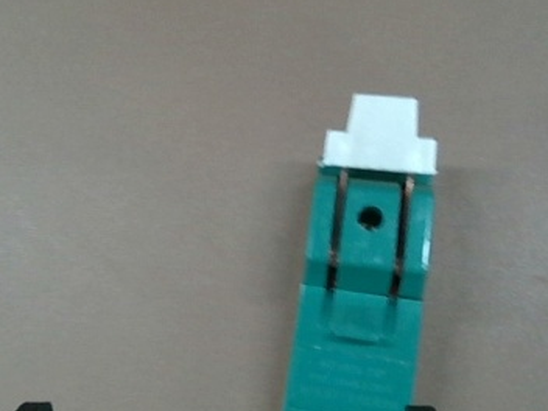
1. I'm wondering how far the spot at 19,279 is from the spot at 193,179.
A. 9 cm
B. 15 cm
A
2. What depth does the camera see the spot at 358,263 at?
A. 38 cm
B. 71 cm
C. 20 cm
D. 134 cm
C
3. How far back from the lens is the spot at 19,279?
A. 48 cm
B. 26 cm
B
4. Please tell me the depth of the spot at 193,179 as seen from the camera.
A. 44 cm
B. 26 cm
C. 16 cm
B
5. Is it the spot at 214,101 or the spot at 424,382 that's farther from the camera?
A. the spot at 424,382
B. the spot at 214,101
B
